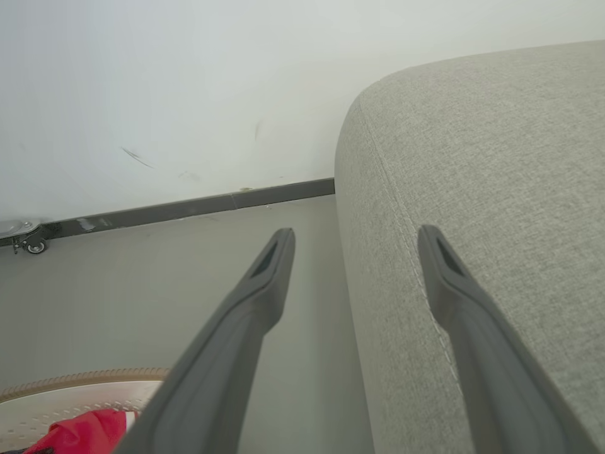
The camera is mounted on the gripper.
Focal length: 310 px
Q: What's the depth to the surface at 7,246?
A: 85.2 cm
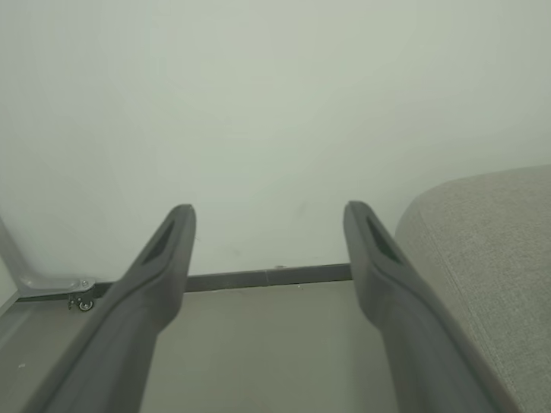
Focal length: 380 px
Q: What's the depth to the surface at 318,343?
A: 76.0 cm
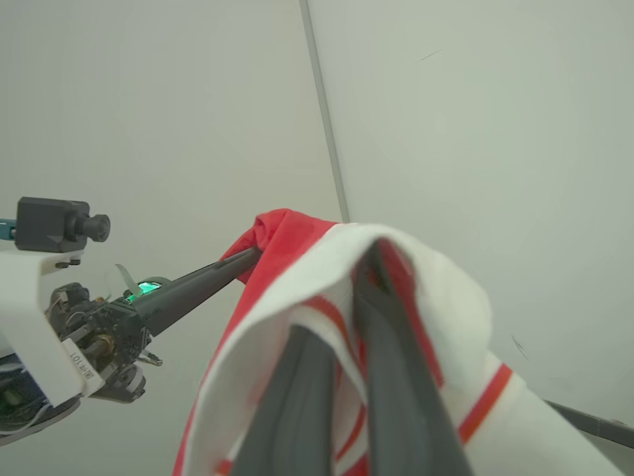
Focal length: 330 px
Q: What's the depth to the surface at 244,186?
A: 84.4 cm
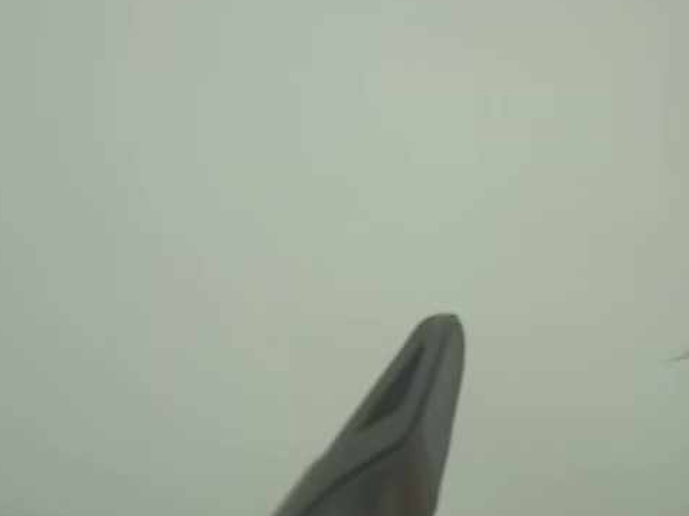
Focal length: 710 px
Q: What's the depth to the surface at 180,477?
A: 104.2 cm
